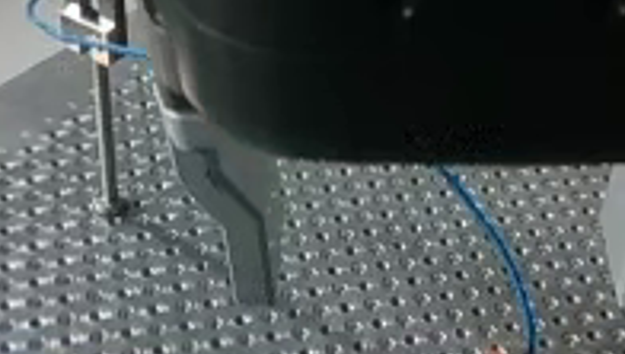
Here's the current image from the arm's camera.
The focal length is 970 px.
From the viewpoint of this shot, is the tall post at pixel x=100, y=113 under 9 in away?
No.
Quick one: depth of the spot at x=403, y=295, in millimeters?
~527 mm.
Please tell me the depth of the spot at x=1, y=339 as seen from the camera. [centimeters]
~48.2 cm.
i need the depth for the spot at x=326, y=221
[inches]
~22.4 in.
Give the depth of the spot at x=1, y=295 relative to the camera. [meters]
~0.506 m.
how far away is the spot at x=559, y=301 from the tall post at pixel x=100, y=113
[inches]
~10.6 in.
